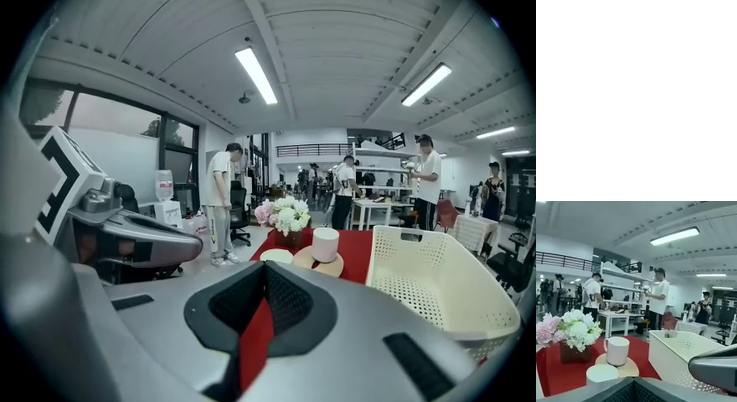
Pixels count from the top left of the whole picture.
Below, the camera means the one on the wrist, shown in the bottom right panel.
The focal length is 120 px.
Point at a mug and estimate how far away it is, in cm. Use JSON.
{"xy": [616, 349], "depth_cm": 42.9}
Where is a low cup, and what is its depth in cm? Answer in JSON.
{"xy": [601, 373], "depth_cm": 27.4}
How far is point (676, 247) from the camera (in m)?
2.71
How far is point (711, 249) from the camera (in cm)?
283.2
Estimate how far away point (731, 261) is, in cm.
317.4
